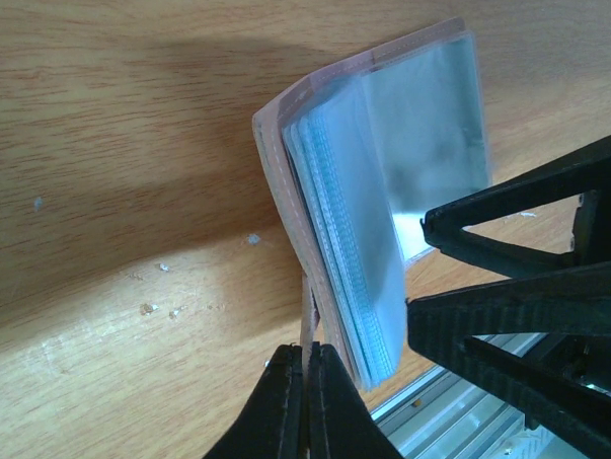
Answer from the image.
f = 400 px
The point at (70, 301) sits 115 mm from the camera.
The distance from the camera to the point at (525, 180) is 144 mm.
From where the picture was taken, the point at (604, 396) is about 102 mm away.
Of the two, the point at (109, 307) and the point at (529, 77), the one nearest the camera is the point at (109, 307).
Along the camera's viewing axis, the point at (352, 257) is 114 mm out.
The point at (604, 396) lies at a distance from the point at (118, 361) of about 139 mm.
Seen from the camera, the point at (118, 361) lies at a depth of 126 mm.
